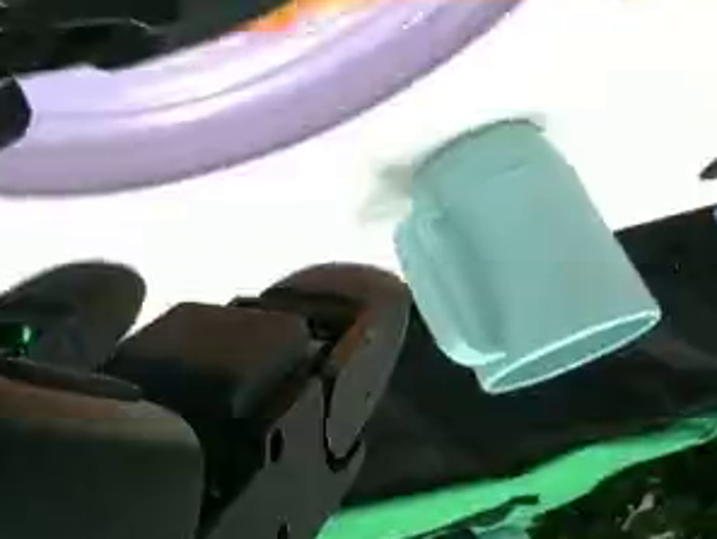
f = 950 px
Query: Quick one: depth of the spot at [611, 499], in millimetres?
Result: 4148 millimetres
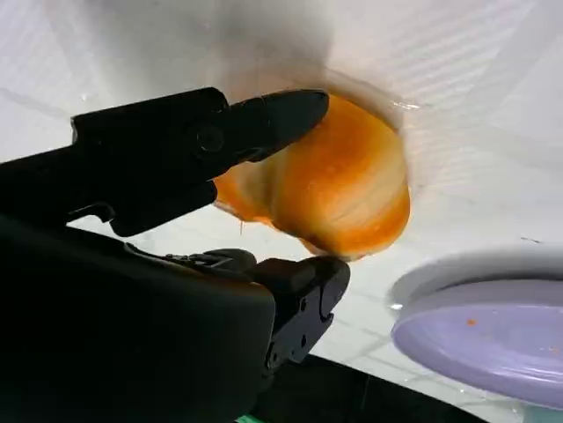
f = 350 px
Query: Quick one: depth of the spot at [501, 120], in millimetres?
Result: 123 millimetres
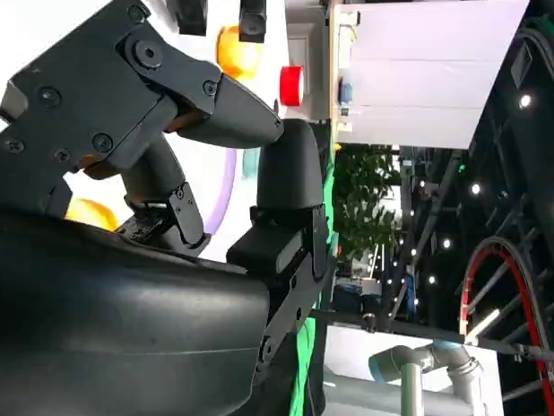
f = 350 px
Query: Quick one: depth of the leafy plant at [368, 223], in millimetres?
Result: 4509 millimetres
